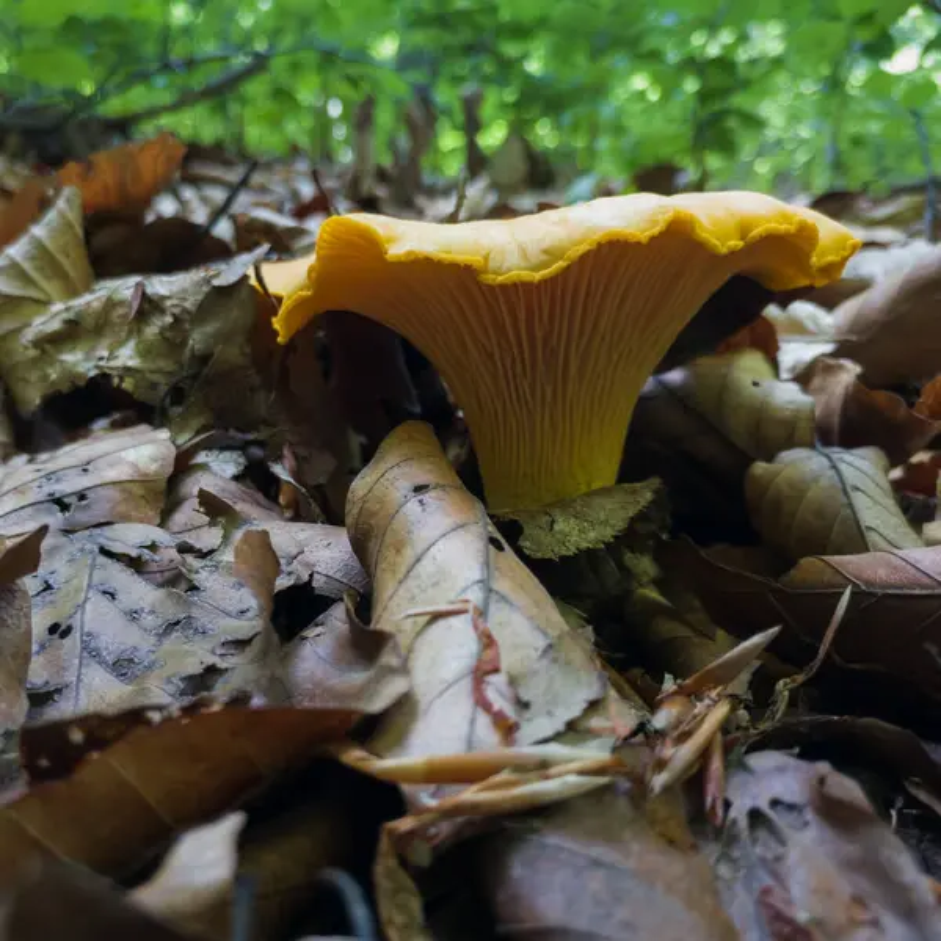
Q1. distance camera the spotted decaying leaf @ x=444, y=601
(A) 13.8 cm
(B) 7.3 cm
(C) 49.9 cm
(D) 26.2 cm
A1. (A)

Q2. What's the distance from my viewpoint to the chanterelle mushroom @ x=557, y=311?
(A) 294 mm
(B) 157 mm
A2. (B)

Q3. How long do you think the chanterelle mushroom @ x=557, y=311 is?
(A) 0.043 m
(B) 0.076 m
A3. (B)

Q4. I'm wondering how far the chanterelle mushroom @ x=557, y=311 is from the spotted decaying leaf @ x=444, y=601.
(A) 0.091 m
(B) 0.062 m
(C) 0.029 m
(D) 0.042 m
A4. (D)

